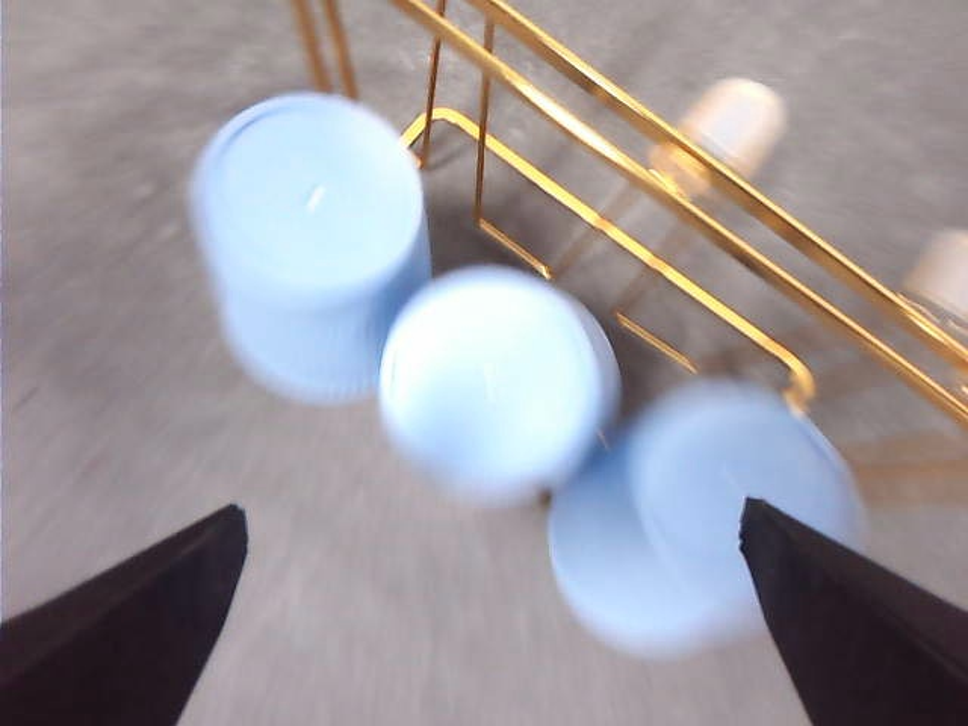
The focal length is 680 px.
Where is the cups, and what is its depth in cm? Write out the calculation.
Position in the image: (493, 377)
Edges: (397, 320), (593, 445)
Apparent span = √((593 − 397)² + (445 − 320)²) = 232 px
Physical span ≈ 6.0 cm
Distance from the camera = focal length × physical span / apparent span = 680 × 6.0 / 232 = 17.6 cm
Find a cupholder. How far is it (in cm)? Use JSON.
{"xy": [634, 168], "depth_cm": 15.7}
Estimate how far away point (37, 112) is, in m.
0.327
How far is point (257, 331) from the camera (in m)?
0.212
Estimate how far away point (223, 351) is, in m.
0.316
